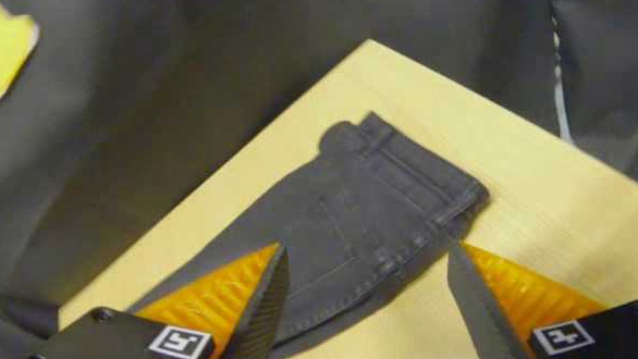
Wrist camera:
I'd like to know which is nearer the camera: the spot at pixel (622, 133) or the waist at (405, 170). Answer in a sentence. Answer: Of the spot at pixel (622, 133) and the waist at (405, 170), the lower depth value goes to the waist at (405, 170).
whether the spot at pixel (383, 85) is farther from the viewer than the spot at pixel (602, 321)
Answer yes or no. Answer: Yes.
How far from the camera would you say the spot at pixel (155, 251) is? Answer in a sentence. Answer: Relative to the camera, the spot at pixel (155, 251) sits at a depth of 48.2 centimeters.
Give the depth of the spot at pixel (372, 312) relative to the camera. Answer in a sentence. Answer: The z-distance from the camera to the spot at pixel (372, 312) is 23.2 centimeters.
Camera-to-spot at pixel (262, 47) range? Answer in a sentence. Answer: Looking through the camera, the spot at pixel (262, 47) is about 40.3 centimeters away.
